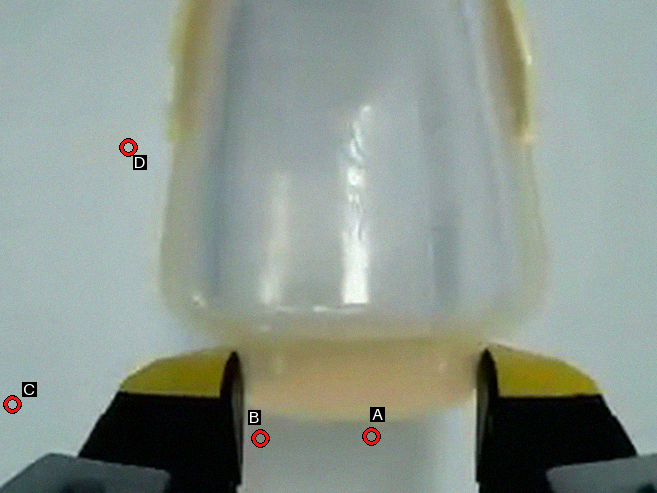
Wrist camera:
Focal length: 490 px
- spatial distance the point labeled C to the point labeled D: 13.6 centimeters.
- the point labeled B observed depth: 19.5 centimeters.
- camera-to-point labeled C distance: 18.4 centimeters.
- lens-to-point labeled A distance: 20.0 centimeters.
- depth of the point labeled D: 21.5 centimeters.
